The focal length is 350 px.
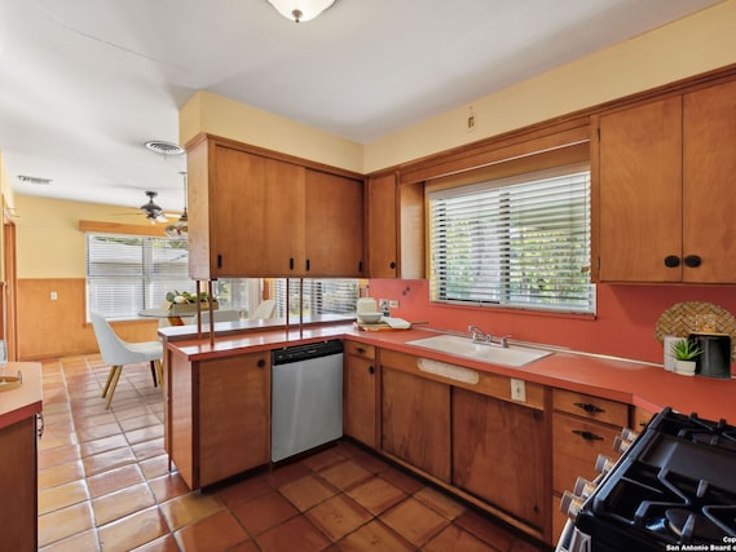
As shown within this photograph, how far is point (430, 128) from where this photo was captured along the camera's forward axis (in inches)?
108

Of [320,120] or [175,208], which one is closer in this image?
[320,120]

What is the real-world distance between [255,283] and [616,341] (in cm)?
580

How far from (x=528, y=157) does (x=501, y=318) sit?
1.11m

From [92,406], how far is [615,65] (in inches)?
198

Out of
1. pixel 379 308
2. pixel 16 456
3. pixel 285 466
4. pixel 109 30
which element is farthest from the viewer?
pixel 379 308

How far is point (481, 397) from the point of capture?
1.97m

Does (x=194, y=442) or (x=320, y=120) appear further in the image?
(x=320, y=120)

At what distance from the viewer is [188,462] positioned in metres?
2.17

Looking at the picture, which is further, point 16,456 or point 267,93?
point 267,93

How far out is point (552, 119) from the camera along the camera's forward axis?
2.06 meters

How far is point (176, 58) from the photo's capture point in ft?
6.38

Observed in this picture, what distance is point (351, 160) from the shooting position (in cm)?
320

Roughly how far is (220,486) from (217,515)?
0.83 feet

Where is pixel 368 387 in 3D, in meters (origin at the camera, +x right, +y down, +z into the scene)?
(0.00, 0.82, 2.60)

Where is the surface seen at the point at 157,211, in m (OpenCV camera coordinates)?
(-2.80, -0.86, 4.66)

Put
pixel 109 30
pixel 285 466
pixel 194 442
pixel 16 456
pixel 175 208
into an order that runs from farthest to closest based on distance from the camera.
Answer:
pixel 175 208, pixel 285 466, pixel 194 442, pixel 109 30, pixel 16 456

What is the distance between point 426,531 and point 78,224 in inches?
258

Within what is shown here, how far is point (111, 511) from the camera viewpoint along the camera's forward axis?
2.02m

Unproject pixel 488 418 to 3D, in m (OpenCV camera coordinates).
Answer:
(0.65, 0.77, 1.94)

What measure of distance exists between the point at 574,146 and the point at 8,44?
3.15 m

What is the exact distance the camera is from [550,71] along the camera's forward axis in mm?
2071

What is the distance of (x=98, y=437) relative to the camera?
2924mm
